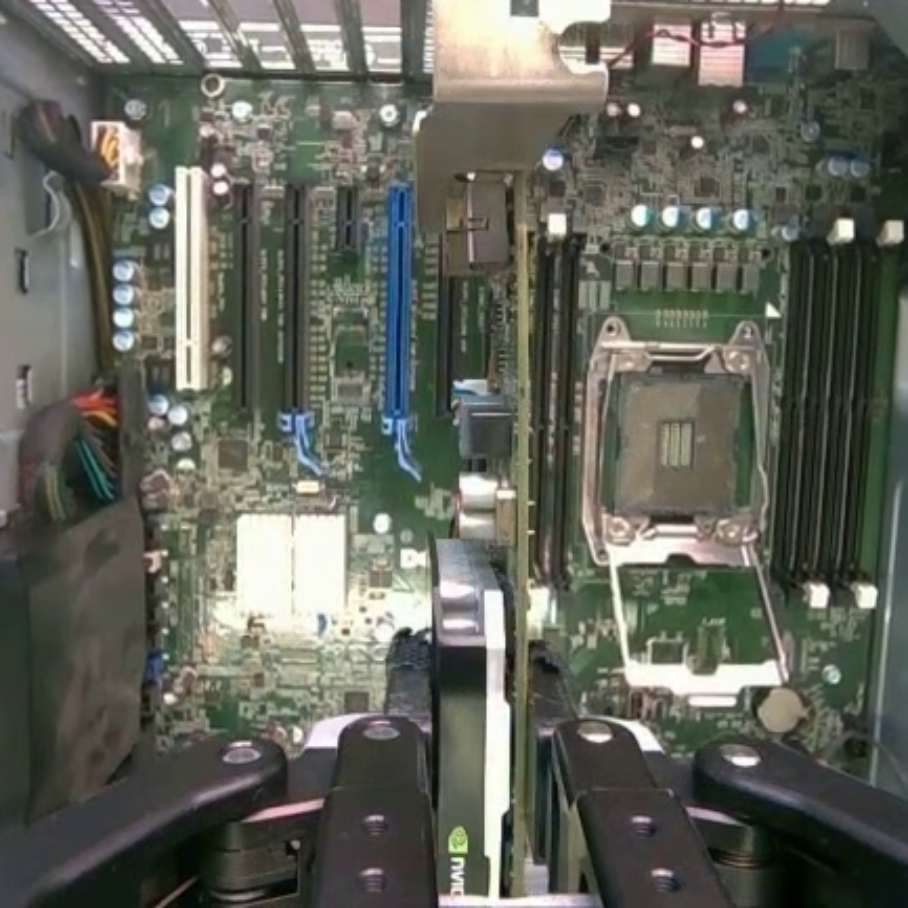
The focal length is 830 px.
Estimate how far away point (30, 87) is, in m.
0.275
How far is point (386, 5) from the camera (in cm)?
25.4
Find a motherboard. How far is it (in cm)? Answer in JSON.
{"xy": [711, 326], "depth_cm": 33.9}
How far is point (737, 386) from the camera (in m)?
0.340
